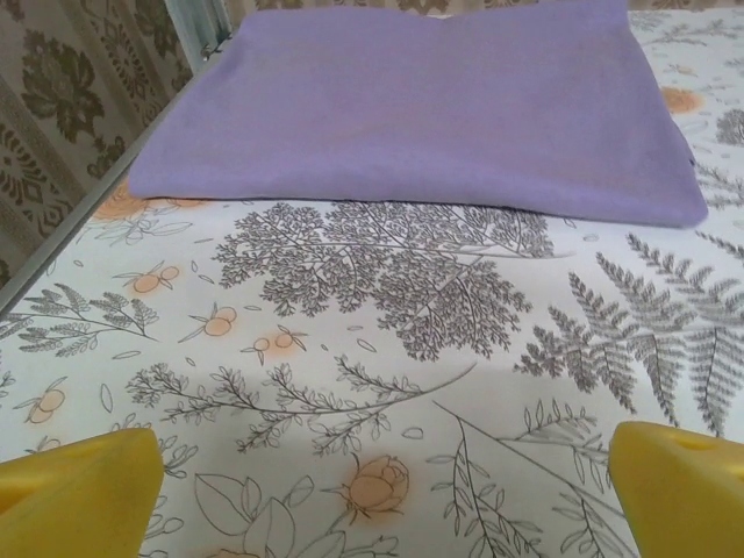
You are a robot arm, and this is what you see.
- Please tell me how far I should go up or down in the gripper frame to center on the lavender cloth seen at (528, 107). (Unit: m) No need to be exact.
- up 0.05 metres
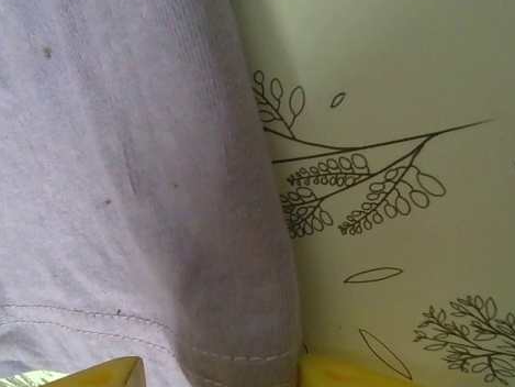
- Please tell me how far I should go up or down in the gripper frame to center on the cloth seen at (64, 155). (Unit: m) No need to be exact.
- up 0.04 metres
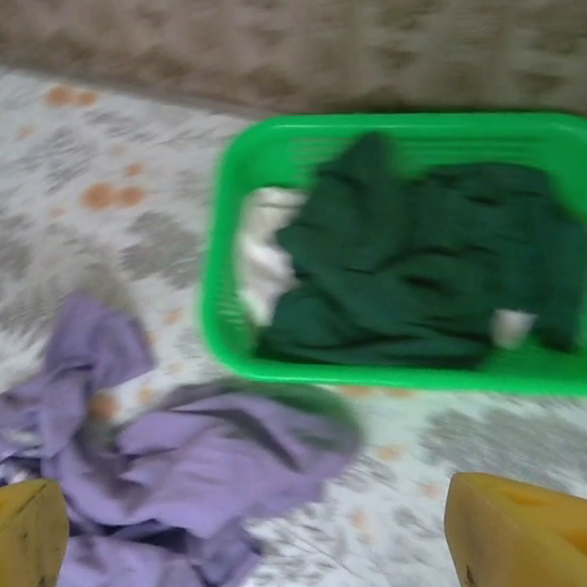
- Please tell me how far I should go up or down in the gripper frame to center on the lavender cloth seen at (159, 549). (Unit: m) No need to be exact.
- down 0.28 metres
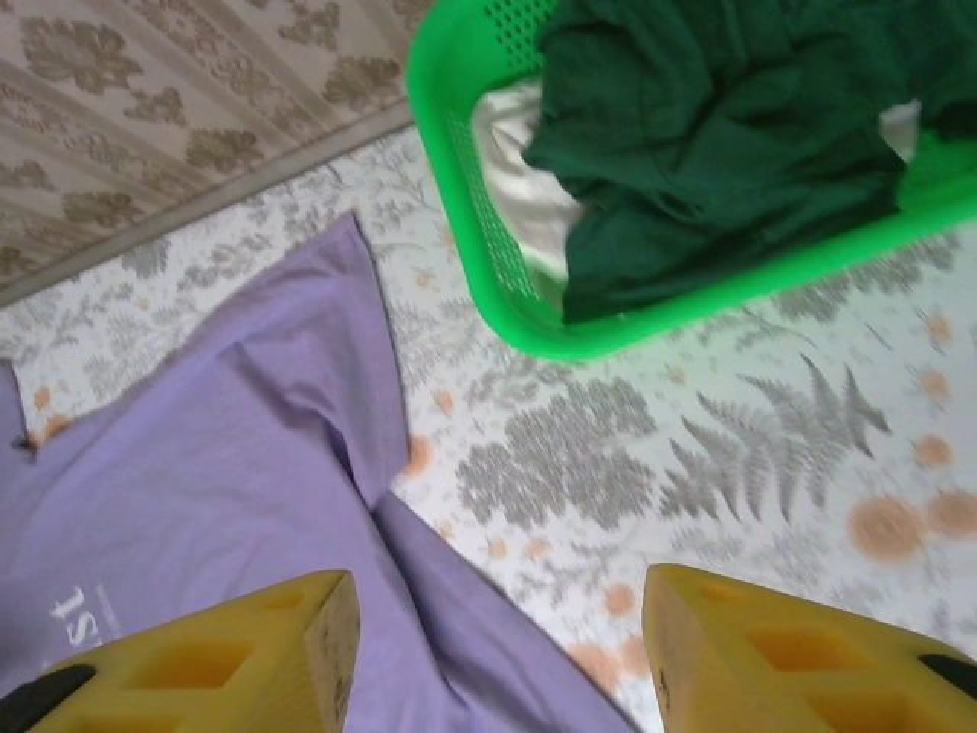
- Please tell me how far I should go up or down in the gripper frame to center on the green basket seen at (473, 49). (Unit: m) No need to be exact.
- up 0.10 metres
